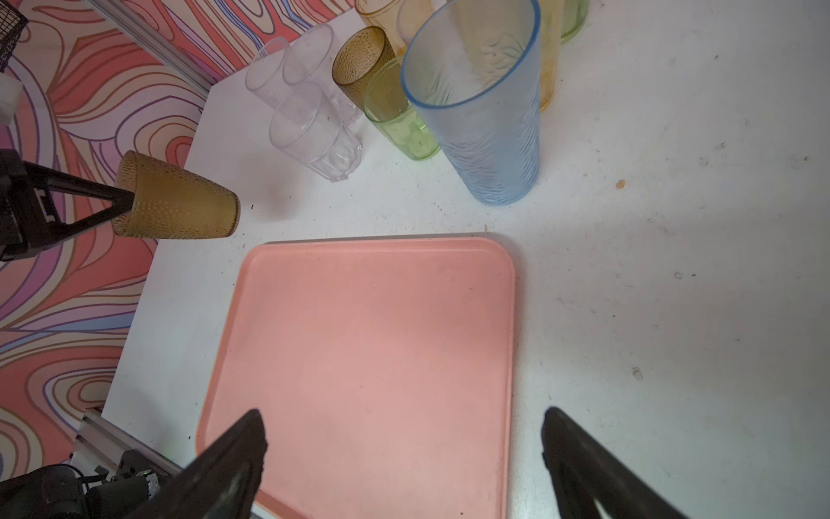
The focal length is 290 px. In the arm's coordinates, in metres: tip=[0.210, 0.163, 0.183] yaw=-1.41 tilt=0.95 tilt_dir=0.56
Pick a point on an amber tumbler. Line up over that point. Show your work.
Amber tumbler: pixel (183, 206)
Where the gripper would land: (496, 398)
Error right in the image: about -0.267 m
Error up in the image: about 0.173 m
Image right, in the arm's axes = (cos(yaw), sin(yaw)) = (cos(-1.41), sin(-1.41)) = (0.160, -0.987)
Image up, in the arm's axes = (-sin(yaw), cos(yaw)) = (0.987, 0.160)
Move = error right * image right + error up * image up = -0.267 * (0.160, -0.987) + 0.173 * (0.987, 0.160) = (0.128, 0.291) m
New position = tip + move = (0.210, 0.163) + (0.128, 0.291) = (0.338, 0.454) m
Length of the move = sqrt(0.128^2 + 0.291^2) = 0.318 m
Lined up already (within 0.02 m)? 0.318 >= 0.02, so no
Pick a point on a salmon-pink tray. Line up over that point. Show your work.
Salmon-pink tray: pixel (367, 344)
Where the gripper would land: (496, 398)
Error right in the image: about -0.124 m
Error up in the image: about 0.046 m
Image right, in the arm's axes = (cos(yaw), sin(yaw)) = (cos(-1.41), sin(-1.41)) = (0.160, -0.987)
Image up, in the arm's axes = (-sin(yaw), cos(yaw)) = (0.987, 0.160)
Move = error right * image right + error up * image up = -0.124 * (0.160, -0.987) + 0.046 * (0.987, 0.160) = (0.026, 0.130) m
New position = tip + move = (0.210, 0.163) + (0.026, 0.130) = (0.236, 0.293) m
Length of the move = sqrt(0.026^2 + 0.130^2) = 0.133 m
Lined up already (within 0.02 m)? 0.133 >= 0.02, so no
